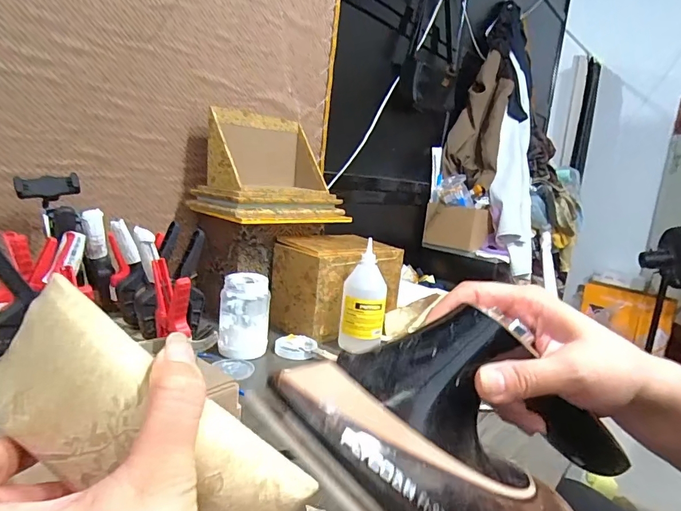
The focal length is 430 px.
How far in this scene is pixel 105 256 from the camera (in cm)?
48.5

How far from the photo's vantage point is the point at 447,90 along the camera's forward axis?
143.0 centimetres

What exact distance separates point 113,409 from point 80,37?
2.378ft

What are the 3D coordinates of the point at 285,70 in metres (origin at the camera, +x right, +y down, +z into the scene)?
(-0.119, -0.408, 0.954)

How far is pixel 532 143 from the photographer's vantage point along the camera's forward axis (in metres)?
1.603

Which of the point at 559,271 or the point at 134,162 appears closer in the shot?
the point at 134,162

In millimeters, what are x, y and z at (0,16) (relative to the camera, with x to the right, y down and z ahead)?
(-470, -332, 620)

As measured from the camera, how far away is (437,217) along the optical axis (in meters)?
1.534

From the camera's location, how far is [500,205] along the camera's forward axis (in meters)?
1.569

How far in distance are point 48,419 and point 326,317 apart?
2.004ft

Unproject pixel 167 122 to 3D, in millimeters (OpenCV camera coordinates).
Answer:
(-316, -245, 806)

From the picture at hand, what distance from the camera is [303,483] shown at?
0.575 ft

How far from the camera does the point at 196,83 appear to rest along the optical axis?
0.829 m

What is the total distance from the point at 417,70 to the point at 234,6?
2.039 ft

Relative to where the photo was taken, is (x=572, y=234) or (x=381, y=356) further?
(x=572, y=234)

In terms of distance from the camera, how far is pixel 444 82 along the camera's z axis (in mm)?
1405

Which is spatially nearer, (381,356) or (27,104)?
(381,356)

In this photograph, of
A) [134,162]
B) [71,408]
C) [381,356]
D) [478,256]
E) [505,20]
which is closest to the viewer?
[71,408]

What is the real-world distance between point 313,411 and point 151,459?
0.244 feet

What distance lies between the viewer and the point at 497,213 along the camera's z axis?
1.570 m

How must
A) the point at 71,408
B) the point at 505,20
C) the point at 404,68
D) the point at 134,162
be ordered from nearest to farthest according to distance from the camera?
the point at 71,408 < the point at 134,162 < the point at 404,68 < the point at 505,20

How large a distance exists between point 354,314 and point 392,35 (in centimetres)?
98.0

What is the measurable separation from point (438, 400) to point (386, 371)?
1.23 inches
